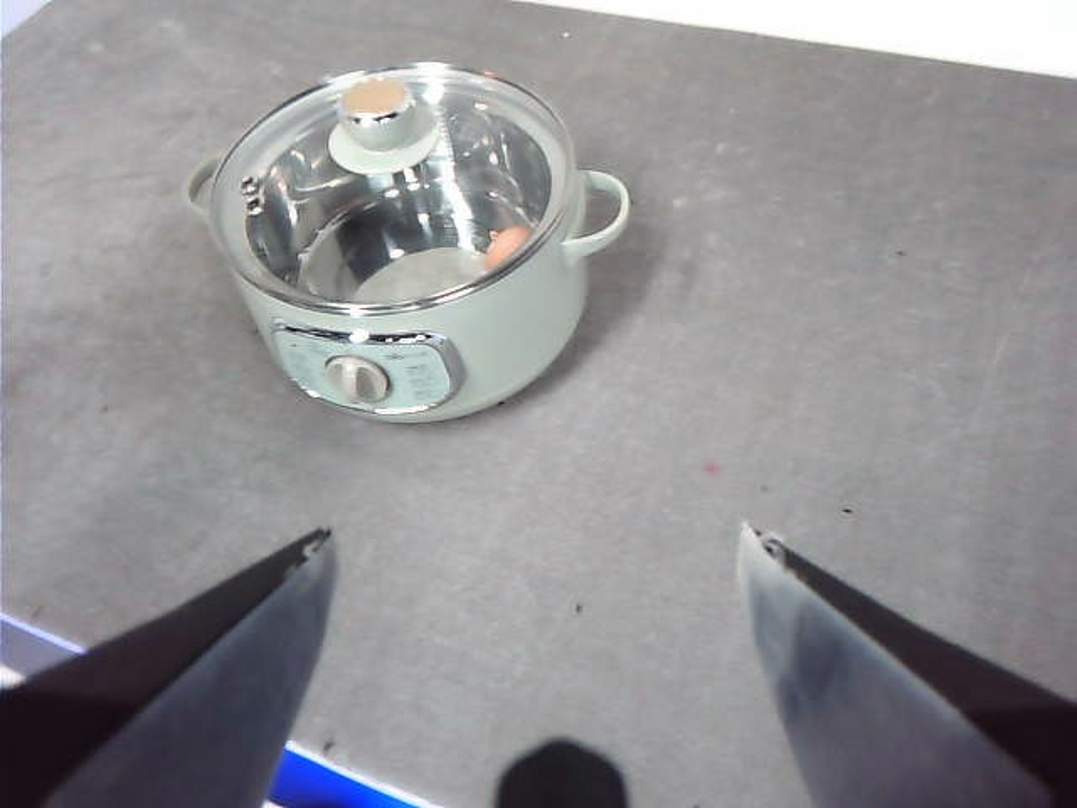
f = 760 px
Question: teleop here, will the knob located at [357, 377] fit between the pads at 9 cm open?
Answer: Yes.

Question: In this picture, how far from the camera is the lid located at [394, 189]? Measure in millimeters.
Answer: Somewhere near 585 mm.

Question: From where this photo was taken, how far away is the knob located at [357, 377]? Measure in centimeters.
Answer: 46.8 cm, roughly.

